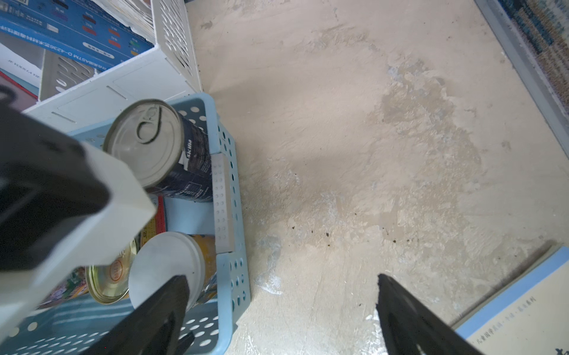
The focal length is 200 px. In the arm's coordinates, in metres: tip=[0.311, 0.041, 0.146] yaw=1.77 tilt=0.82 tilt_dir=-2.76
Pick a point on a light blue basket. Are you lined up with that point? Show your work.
Light blue basket: at (70, 328)
Where the gripper would land if lowered straight down: (305, 268)
Offset right in the image: about -0.299 m
Offset up in the image: about -0.071 m
Image right, in the arm's axes = (cos(yaw), sin(yaw)) = (cos(1.77), sin(1.77)) = (-0.198, 0.980)
Image up, in the arm's axes = (-sin(yaw), cos(yaw)) = (-0.980, -0.198)
Move = offset right * image right + offset up * image up = -0.299 * (-0.198, 0.980) + (-0.071) * (-0.980, -0.198) = (0.129, -0.279) m
Target = tip + move = (0.311, 0.041) + (0.129, -0.279) = (0.440, -0.238) m
Length of the move = sqrt(0.129^2 + (-0.279)^2) = 0.307 m
Lined up (within 0.02 m)? 0.307 >= 0.02, so no
